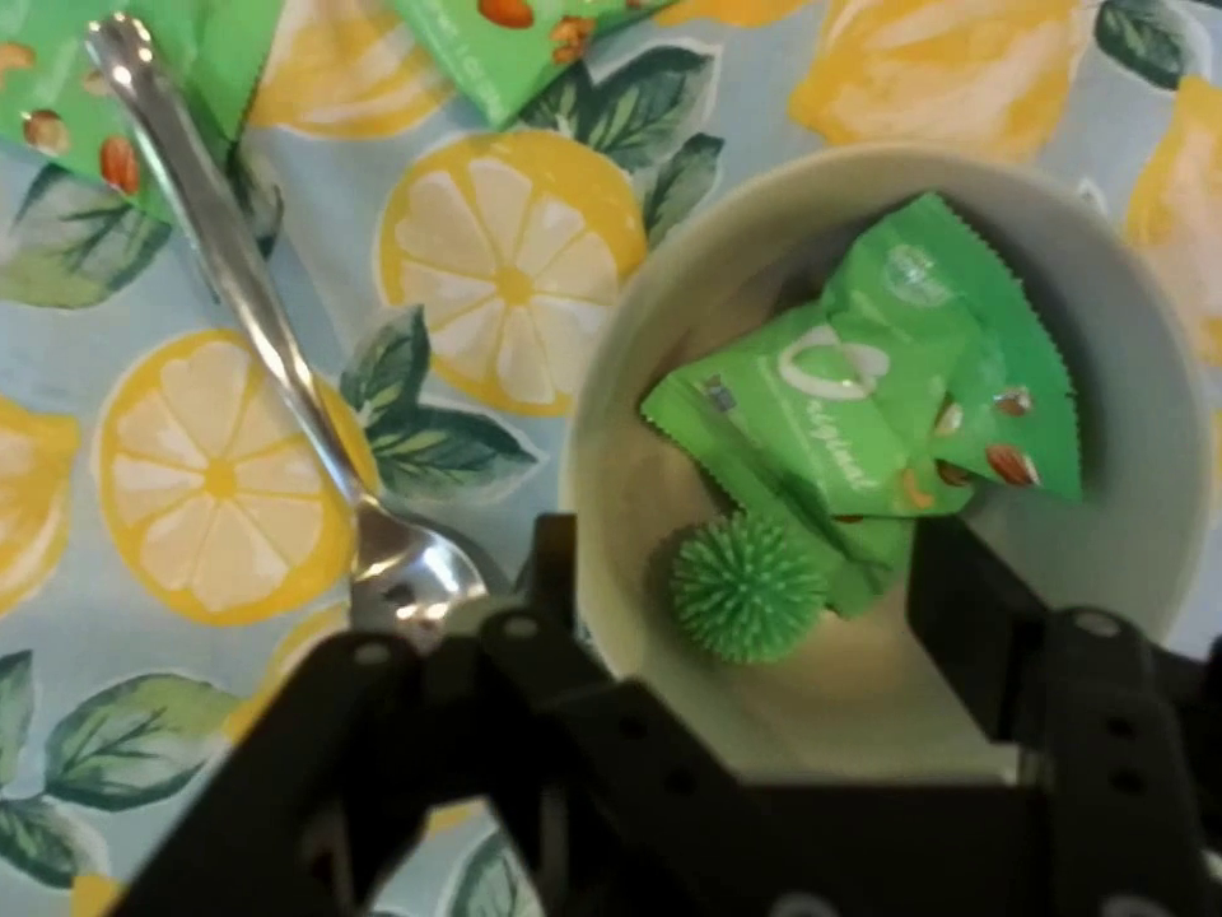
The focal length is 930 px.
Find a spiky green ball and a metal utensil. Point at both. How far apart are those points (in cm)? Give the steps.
Spiky green ball: pixel (745, 581), depth ≈ 24.4 cm
Metal utensil: pixel (416, 577), depth ≈ 24.5 cm
Offset in the image plane ≈ 8.6 cm
Depth offset = 24.5 − 24.4 = 0.1 cm
Total distance = √(offset in the image plane² + depth offset²) = √(8.6² + 0.1²) = 8.6 cm
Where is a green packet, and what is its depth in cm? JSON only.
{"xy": [502, 42], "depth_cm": 23.5}
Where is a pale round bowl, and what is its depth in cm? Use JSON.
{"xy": [847, 711], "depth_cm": 24.3}
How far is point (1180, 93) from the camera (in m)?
0.264
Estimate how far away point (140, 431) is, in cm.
25.5
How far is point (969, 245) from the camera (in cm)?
21.4
